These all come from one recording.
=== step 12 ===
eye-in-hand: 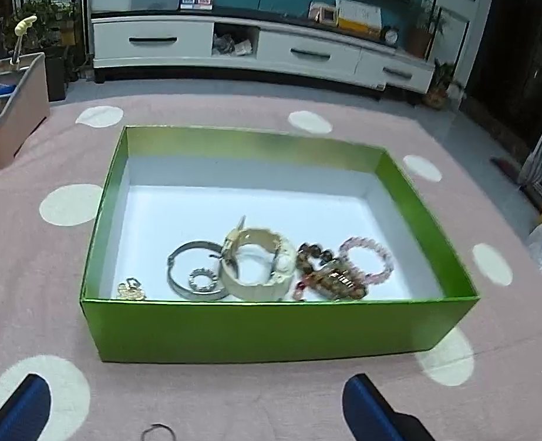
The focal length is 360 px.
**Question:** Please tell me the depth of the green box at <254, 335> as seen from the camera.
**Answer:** Somewhere near 21.3 centimetres.

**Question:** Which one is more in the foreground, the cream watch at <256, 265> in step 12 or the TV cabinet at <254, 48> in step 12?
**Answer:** That's the cream watch.

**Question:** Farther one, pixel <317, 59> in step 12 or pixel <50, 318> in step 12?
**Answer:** Pixel <317, 59> in step 12 is more distant.

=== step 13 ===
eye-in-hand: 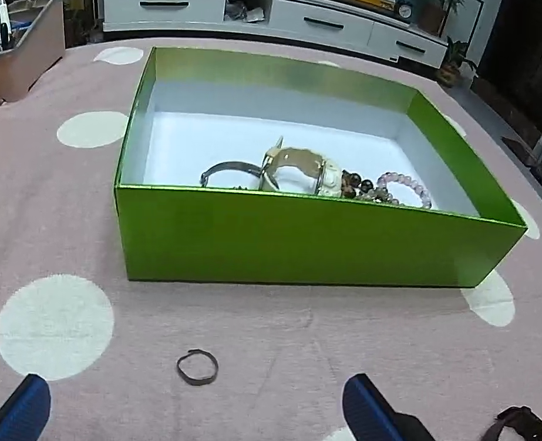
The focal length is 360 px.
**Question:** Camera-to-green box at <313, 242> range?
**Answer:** Looks like 19.7 centimetres.

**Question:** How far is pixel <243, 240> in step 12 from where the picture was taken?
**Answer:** About 30.2 centimetres from the camera.

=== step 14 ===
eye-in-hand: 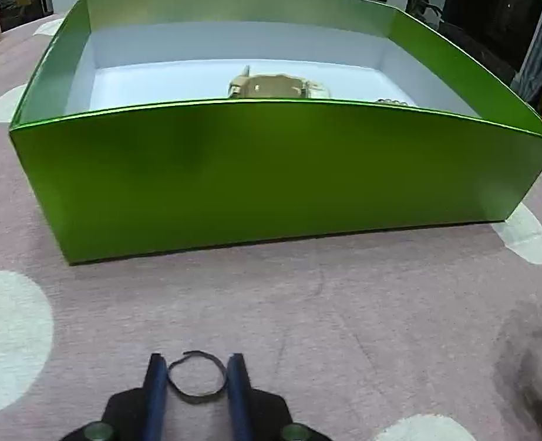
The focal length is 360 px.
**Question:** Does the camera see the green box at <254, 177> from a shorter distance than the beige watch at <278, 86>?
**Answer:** yes

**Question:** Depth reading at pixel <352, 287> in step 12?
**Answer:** Roughly 29.9 centimetres.

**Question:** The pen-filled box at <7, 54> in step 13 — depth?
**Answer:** About 28.7 centimetres.

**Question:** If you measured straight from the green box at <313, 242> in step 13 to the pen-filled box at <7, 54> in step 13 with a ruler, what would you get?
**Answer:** roughly 37.0 centimetres

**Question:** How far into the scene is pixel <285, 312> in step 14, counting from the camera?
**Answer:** 14.3 centimetres, roughly.

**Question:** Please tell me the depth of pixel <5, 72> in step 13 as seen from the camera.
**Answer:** Looks like 29.8 centimetres.

